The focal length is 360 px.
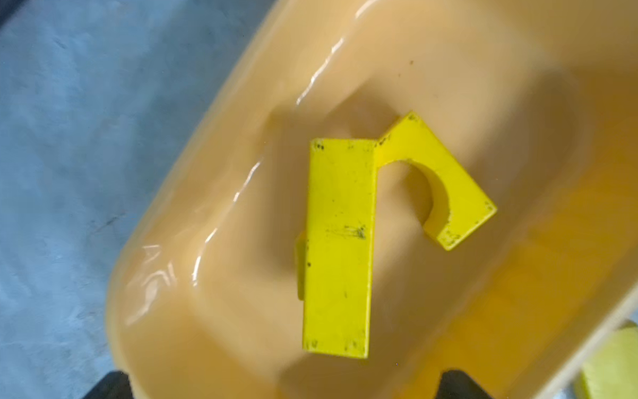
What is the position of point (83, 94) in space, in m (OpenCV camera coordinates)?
(-0.150, -0.063, 0.211)

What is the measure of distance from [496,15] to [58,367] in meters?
0.331

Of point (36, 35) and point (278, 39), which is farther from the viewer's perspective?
point (36, 35)

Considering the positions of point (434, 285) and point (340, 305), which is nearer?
point (340, 305)

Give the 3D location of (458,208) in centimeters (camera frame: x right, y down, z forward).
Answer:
(6.2, 0.3, 16.9)

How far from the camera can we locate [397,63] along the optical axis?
0.626 feet

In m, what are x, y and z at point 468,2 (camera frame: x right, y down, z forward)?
(0.075, -0.094, 0.185)

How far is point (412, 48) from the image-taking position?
0.621 ft

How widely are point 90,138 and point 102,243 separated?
64 mm

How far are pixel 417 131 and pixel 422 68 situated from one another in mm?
43

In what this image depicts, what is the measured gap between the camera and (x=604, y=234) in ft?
0.513

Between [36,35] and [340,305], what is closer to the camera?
[340,305]

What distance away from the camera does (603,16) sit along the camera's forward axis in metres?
0.146

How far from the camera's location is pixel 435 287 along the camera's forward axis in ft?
0.667

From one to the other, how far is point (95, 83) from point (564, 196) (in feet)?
0.886

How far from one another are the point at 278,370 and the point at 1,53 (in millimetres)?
262

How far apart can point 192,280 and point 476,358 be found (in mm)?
153

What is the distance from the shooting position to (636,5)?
0.439 ft

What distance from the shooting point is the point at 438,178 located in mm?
170

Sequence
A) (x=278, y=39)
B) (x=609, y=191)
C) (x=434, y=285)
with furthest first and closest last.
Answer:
(x=434, y=285) > (x=609, y=191) > (x=278, y=39)

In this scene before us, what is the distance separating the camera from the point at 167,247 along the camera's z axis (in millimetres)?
176

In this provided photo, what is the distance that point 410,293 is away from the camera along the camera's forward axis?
20.5 centimetres

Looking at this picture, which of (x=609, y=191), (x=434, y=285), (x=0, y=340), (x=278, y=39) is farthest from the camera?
(x=0, y=340)
